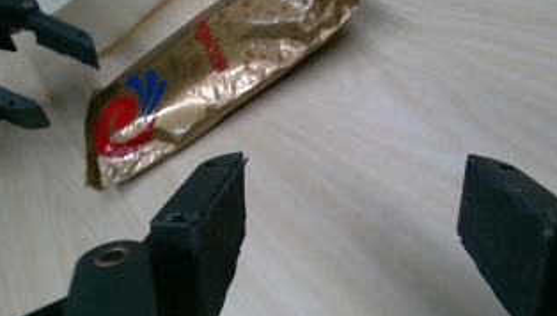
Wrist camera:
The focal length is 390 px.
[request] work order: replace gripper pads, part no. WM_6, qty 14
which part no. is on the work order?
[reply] WM_6
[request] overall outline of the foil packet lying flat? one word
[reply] rectangular
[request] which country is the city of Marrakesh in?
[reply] Morocco
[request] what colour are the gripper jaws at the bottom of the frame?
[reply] black
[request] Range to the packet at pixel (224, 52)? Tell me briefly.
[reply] I'd estimate 23.1 centimetres.
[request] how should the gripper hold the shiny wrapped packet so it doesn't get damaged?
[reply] gently, with a light grip
